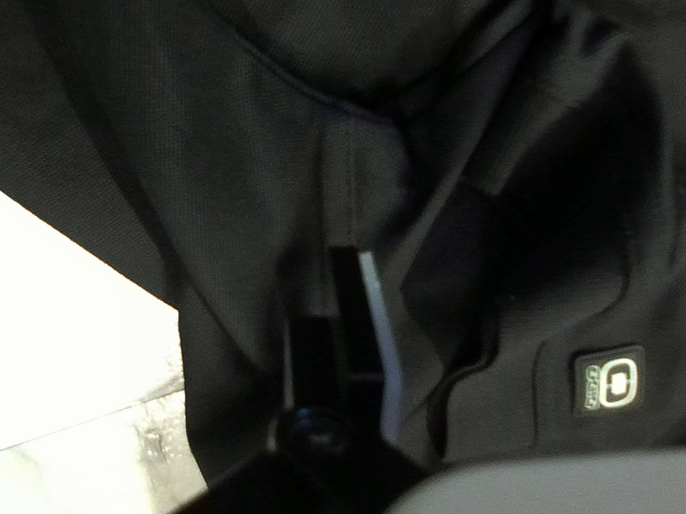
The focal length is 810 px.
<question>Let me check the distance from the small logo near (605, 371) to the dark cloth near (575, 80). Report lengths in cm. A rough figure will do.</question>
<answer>~10 cm.</answer>
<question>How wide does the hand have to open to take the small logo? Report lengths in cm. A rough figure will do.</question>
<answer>~2 cm.</answer>
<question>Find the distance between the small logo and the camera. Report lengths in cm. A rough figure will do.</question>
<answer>~24 cm.</answer>
